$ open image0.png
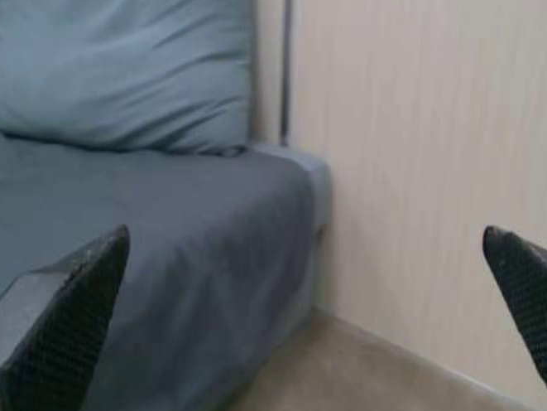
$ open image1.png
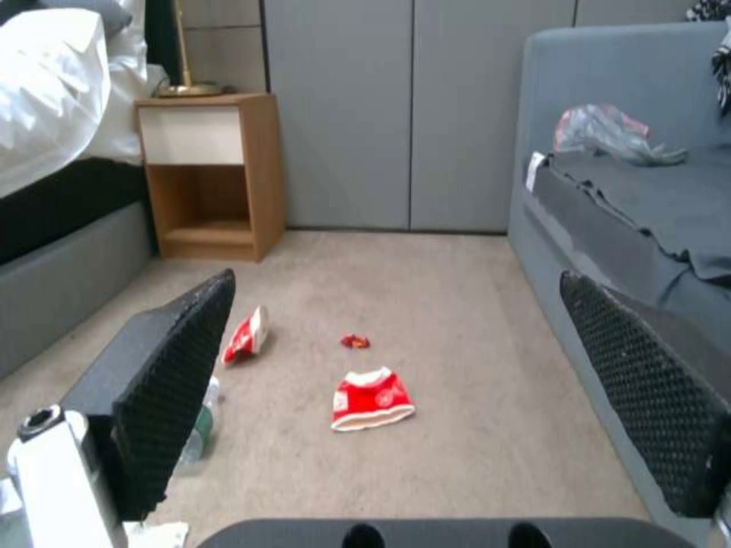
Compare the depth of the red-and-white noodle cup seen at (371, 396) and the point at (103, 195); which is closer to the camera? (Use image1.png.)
The red-and-white noodle cup seen at (371, 396).
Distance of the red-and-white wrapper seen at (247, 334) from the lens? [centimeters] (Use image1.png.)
90.4 cm.
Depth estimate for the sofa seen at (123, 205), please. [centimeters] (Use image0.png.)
58.2 cm.
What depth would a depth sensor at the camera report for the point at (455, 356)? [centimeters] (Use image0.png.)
83.0 cm.
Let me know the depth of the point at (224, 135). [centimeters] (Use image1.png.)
126.8 cm.
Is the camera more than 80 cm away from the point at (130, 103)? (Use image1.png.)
Yes.
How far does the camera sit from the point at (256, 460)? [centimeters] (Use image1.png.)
67.2 cm.
